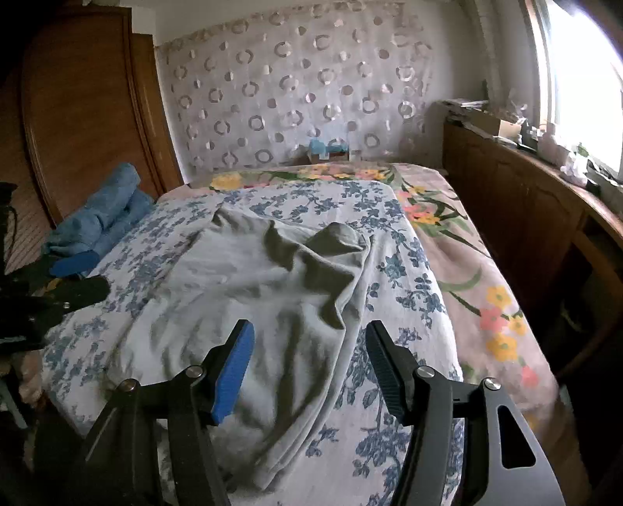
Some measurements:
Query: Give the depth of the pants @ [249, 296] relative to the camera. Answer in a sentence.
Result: The z-distance from the camera to the pants @ [249, 296] is 0.24 m.
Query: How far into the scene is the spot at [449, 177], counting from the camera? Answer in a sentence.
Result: The distance between the camera and the spot at [449, 177] comes out to 1.70 m.
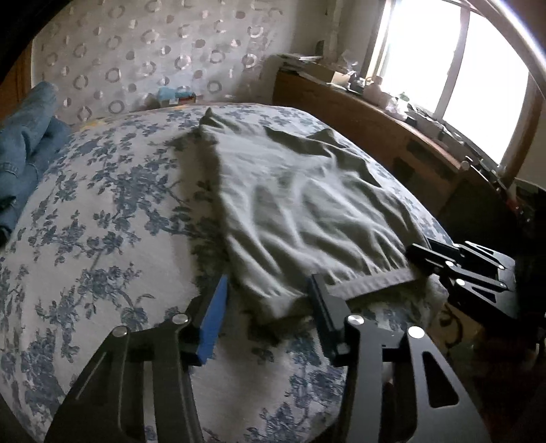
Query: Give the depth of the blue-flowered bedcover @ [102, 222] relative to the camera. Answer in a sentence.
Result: The z-distance from the camera to the blue-flowered bedcover @ [102, 222] is 0.14 m.
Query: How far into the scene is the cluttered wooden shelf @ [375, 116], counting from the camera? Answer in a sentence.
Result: The distance between the camera and the cluttered wooden shelf @ [375, 116] comes out to 1.10 m.
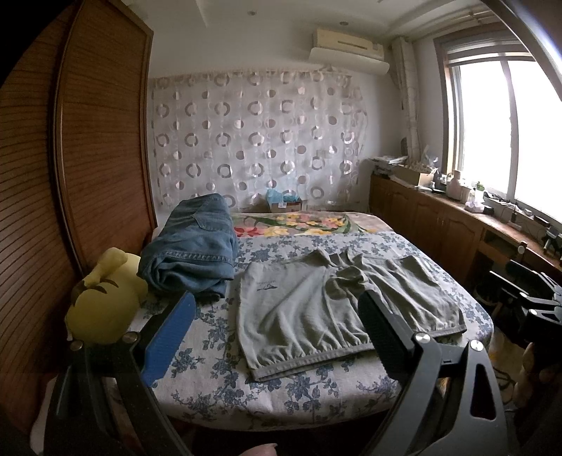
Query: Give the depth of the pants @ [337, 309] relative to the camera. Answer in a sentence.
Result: The z-distance from the camera to the pants @ [337, 309] is 0.35 m.
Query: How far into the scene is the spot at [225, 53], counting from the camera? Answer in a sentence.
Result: The distance between the camera and the spot at [225, 53] comes out to 1.59 m.
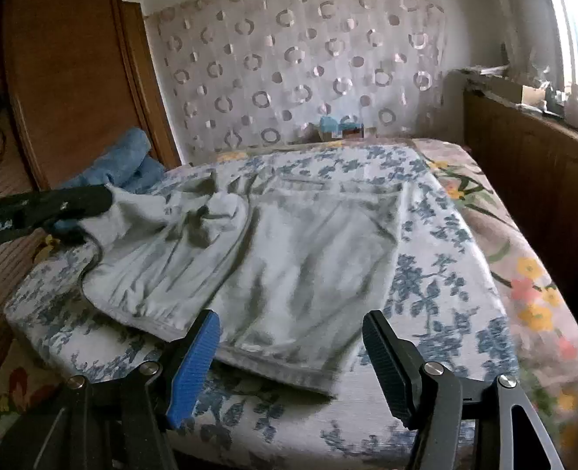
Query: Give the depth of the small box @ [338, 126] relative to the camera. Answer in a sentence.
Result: The z-distance from the camera to the small box @ [338, 126] is 1.91 m.
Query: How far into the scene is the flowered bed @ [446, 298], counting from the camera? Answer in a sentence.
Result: The distance between the camera and the flowered bed @ [446, 298] comes out to 0.20 m.
